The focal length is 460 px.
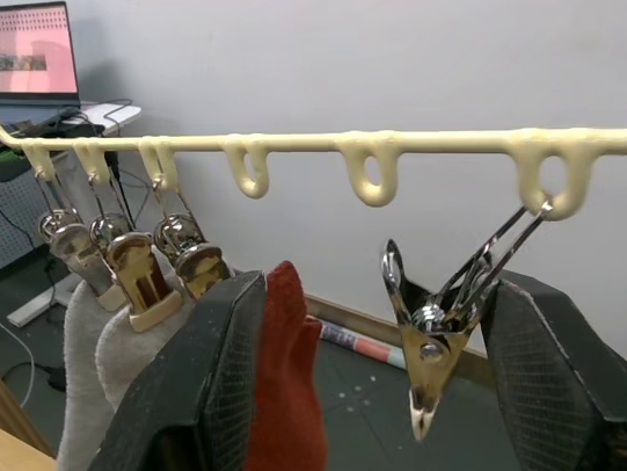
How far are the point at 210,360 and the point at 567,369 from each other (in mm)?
52

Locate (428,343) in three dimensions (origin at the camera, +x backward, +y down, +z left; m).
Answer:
(-0.096, 0.023, -0.025)

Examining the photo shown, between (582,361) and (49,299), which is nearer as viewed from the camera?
(582,361)

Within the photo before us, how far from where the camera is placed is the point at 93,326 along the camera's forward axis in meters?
0.16

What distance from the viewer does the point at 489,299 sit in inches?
3.56

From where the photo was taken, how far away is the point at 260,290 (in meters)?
0.09

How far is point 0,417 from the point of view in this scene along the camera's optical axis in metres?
0.49

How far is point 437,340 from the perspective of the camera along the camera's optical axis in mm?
95

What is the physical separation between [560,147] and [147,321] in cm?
12.6

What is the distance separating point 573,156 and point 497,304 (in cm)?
3.2

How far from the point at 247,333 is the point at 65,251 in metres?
0.10

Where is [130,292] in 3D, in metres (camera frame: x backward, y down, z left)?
(-0.141, 0.018, 0.056)

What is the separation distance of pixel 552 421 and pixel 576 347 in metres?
0.01

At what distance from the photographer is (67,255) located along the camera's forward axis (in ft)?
0.49

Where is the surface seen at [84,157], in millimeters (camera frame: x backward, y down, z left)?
(-138, -24, 70)

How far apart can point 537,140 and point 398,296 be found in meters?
0.04

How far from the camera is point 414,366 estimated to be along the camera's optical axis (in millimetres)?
100

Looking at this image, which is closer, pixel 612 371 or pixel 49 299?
pixel 612 371

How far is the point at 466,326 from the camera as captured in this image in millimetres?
94

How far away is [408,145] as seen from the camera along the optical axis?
3.51 inches

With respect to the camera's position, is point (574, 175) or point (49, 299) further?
point (49, 299)
